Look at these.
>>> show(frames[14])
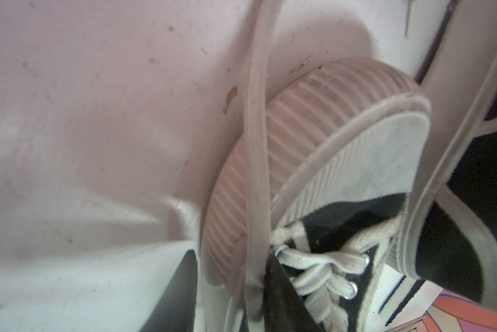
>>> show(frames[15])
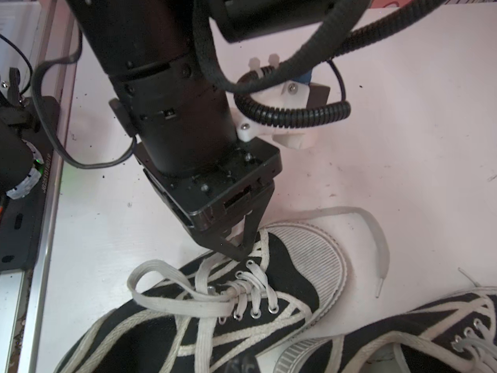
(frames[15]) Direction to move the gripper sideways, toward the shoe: left.
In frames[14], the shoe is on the right.
